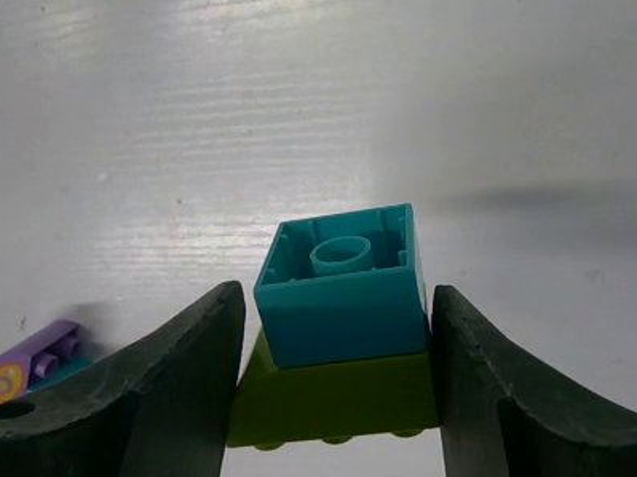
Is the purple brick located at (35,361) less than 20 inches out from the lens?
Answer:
Yep
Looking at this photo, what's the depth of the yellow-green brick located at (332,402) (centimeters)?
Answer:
13.5 centimeters
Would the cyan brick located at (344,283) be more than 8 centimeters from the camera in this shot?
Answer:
Yep
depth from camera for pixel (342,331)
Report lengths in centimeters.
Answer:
13.2 centimeters
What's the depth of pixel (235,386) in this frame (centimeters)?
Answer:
13.7 centimeters
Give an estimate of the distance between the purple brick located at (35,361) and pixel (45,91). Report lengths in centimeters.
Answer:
10.8 centimeters
